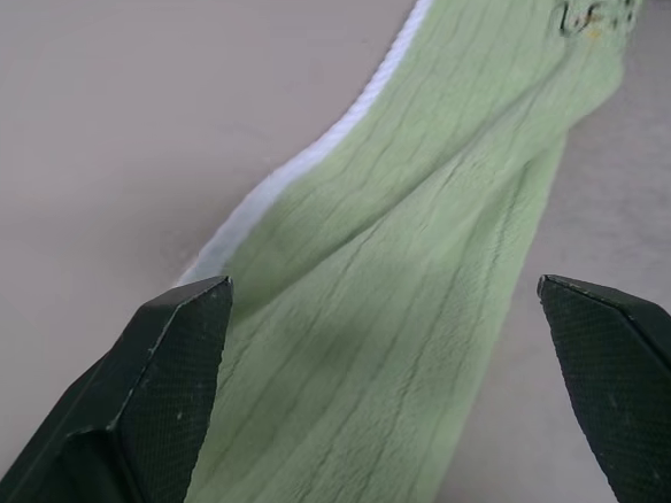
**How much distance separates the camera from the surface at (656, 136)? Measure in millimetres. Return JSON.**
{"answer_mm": 221}

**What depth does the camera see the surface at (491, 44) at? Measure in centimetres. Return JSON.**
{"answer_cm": 24.7}

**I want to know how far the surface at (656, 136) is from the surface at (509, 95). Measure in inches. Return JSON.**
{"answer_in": 3.0}

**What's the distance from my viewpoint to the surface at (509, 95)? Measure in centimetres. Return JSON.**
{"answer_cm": 22.8}

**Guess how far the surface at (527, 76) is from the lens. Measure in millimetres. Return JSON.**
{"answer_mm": 235}

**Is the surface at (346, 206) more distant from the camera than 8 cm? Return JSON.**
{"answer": true}

